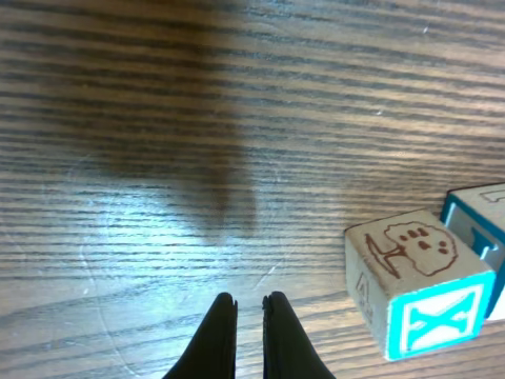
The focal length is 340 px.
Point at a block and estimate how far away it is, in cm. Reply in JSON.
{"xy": [420, 279], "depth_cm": 9.0}
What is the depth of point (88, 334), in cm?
11.9
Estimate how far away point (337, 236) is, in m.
0.114
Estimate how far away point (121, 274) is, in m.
0.108
